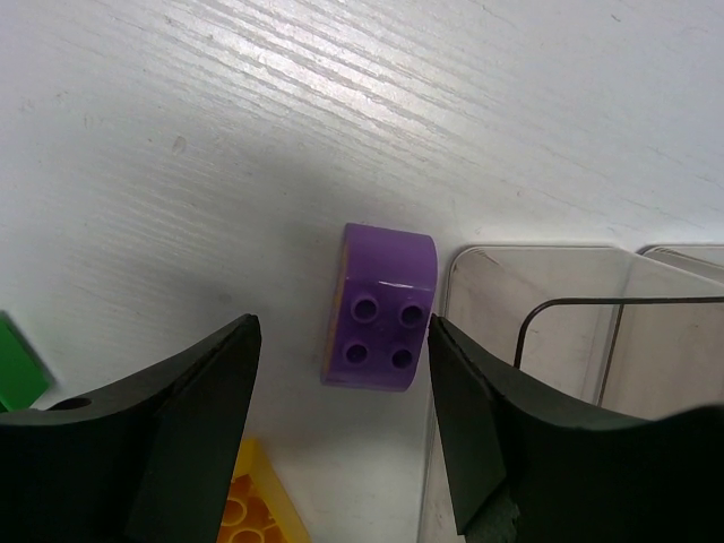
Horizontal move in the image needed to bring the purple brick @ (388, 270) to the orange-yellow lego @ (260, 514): left.
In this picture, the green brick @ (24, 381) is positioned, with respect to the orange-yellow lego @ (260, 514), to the left.
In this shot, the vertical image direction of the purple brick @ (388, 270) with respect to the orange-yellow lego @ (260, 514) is up.
